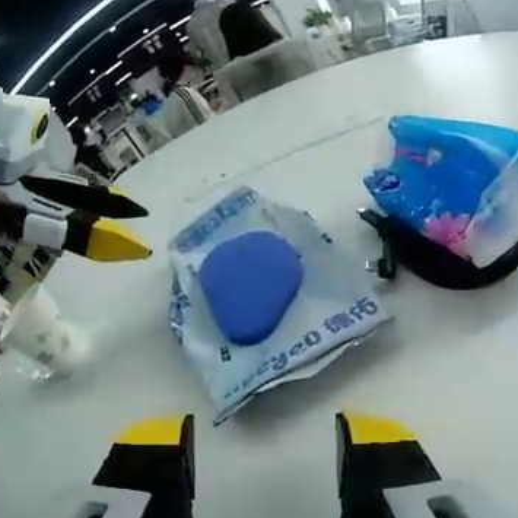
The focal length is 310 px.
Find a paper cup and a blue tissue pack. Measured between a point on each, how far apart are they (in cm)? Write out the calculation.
Paper cup: pixel (37, 333), depth ~ 22.9 cm
Blue tissue pack: pixel (312, 312), depth ~ 16.7 cm
Offset across the image ~ 24.0 cm
Depth offset = 22.9 - 16.7 = 6.2 cm
Distance = sqrt(offset across the image**2 + depth offset**2) = sqrt(24.0**2 + 6.2**2) = 24.8 cm
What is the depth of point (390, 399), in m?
0.127
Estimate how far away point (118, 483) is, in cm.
6.3
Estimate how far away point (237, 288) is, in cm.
21.1
